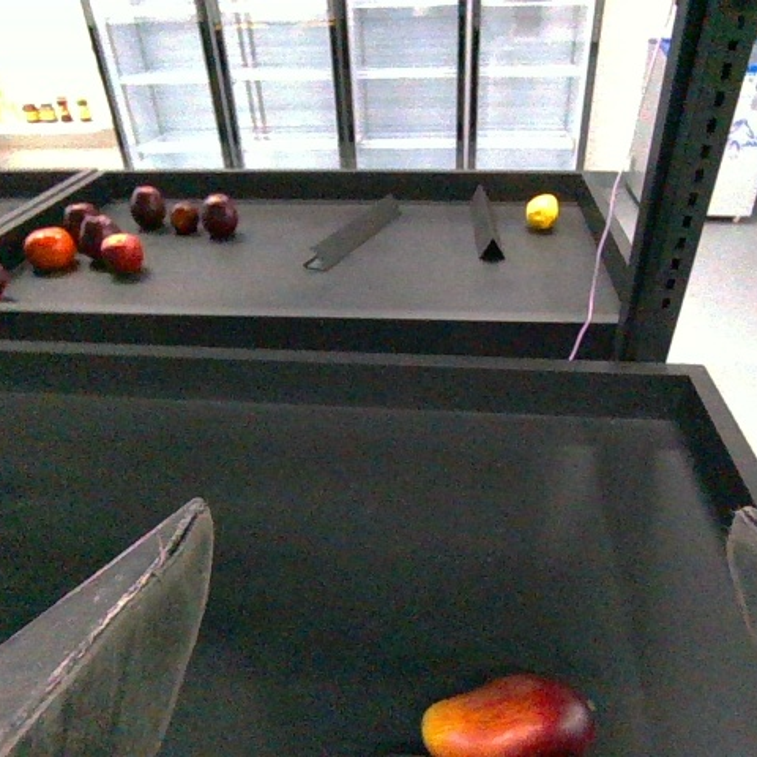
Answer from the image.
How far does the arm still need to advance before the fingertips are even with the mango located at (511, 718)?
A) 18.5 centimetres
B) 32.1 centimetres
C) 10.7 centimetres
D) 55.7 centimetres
A) 18.5 centimetres
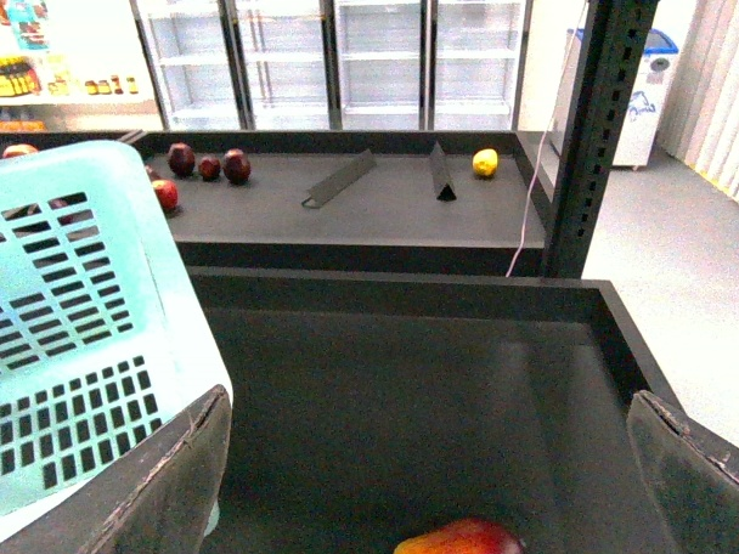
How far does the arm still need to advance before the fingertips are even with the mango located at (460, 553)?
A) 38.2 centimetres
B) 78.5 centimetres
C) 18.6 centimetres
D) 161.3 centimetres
C) 18.6 centimetres
